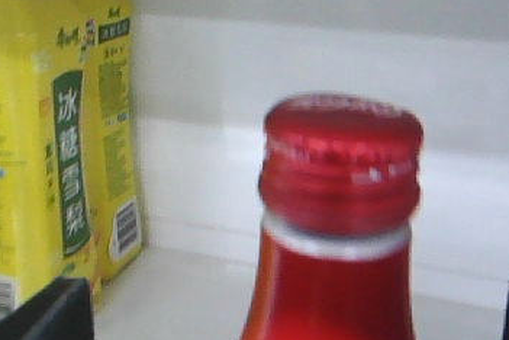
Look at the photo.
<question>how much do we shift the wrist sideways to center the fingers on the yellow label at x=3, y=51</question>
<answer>I'd say 12.4 cm to the left.</answer>
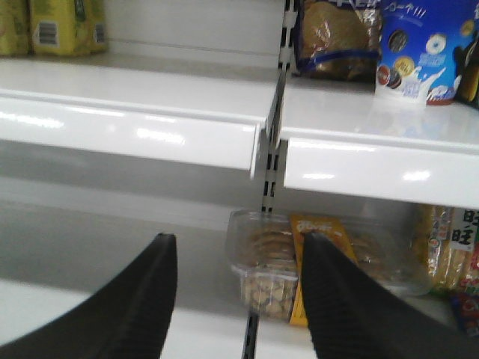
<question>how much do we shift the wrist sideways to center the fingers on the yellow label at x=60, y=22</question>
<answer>I'd say 21.1 cm to the left.</answer>
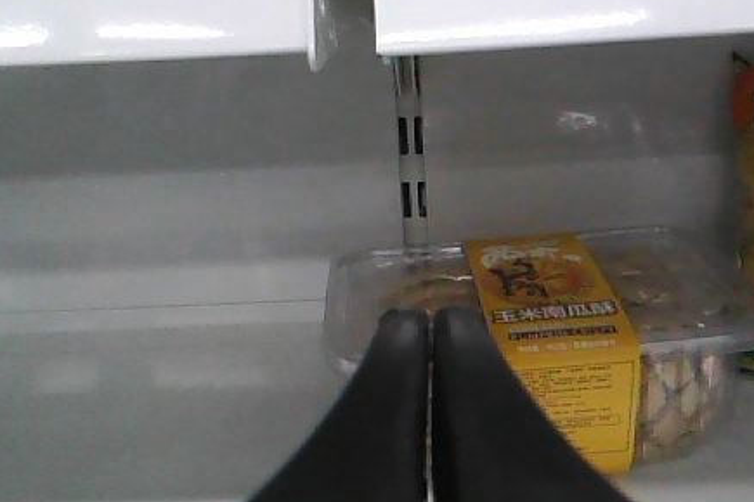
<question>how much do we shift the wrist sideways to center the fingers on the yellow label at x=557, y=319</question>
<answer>I'd say 7.2 cm to the right.</answer>
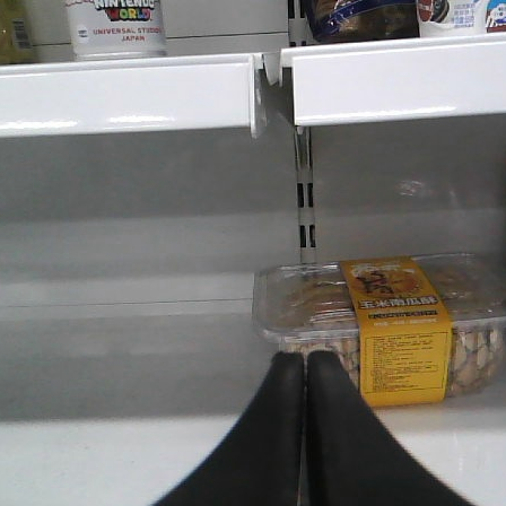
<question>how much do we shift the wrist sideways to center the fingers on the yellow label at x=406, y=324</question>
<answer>I'd say 8.5 cm to the right.</answer>
